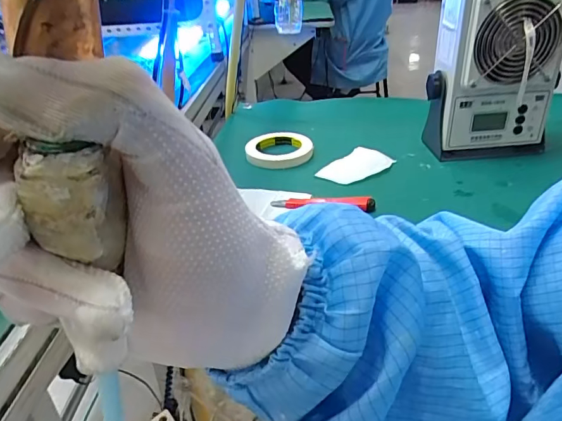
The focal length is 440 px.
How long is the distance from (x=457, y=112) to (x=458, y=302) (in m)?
0.47

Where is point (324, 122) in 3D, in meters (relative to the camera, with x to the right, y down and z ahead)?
(0.084, -0.169, 0.850)

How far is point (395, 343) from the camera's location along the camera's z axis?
17.2 centimetres

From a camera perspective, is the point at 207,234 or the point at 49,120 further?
the point at 207,234

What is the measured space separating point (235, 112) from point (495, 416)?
0.78 metres

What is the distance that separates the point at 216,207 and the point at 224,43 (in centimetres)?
107.4

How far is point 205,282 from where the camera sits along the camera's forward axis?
0.14m

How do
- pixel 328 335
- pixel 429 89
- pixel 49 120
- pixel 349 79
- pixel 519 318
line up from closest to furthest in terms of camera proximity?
pixel 49 120 → pixel 328 335 → pixel 519 318 → pixel 429 89 → pixel 349 79

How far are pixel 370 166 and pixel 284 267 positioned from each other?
0.56 meters

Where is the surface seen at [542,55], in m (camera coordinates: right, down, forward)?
(0.352, -0.208, 0.597)

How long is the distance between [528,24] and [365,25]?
205.5 cm

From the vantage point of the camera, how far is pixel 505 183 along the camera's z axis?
0.61 m

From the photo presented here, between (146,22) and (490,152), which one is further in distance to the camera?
(146,22)

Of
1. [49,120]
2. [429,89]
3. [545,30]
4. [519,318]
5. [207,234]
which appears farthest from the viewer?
[429,89]

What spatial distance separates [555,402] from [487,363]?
0.114 feet

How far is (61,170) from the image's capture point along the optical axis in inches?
4.44

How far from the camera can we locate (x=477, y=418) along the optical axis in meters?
0.22

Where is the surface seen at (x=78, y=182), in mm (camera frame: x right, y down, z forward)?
(-53, -7, 115)

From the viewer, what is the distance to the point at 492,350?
0.24 m

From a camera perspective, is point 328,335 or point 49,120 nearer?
point 49,120

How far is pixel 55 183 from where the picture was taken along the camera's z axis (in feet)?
0.37

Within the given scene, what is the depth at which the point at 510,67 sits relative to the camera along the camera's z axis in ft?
1.98

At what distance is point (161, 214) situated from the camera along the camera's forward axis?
12.9 cm
